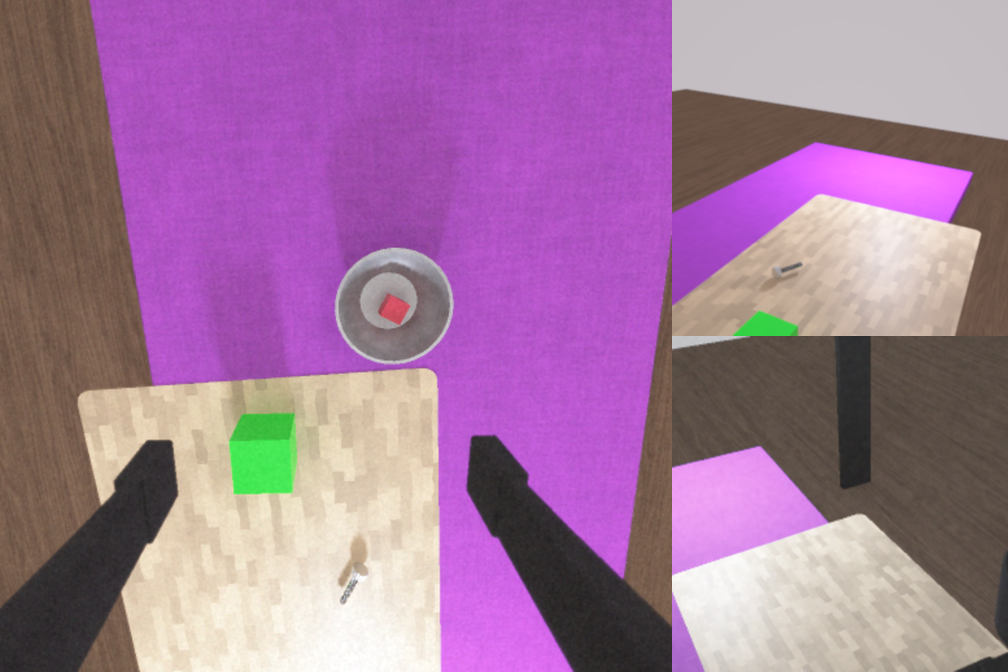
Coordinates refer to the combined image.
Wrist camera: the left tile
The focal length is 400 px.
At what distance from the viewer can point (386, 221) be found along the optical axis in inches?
14.75

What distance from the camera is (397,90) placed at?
1.136 ft

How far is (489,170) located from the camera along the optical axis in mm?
365

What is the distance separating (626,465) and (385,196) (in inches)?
15.25

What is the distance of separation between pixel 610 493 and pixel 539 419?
125mm

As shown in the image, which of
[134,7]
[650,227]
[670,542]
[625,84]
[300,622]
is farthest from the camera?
[670,542]

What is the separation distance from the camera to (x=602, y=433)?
43.5 centimetres

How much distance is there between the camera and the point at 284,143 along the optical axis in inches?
14.01

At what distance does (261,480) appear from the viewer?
1.244ft

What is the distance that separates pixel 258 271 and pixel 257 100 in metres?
0.150

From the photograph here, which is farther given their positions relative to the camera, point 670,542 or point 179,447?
point 670,542

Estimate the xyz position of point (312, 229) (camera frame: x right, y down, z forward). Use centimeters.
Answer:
(-2.3, -10.1, 37.5)

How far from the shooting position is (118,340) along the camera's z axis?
1.210 metres

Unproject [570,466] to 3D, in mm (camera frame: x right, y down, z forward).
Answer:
(252, 140, 444)

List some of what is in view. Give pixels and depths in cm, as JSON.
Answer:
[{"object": "bolt", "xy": [357, 574], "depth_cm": 45.4}, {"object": "bowl", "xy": [404, 284], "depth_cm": 38.6}, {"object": "cube", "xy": [394, 309], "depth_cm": 37.1}]

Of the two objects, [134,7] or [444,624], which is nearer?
[134,7]

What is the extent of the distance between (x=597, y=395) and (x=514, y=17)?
0.361 meters

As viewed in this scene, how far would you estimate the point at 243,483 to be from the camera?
1.246 ft
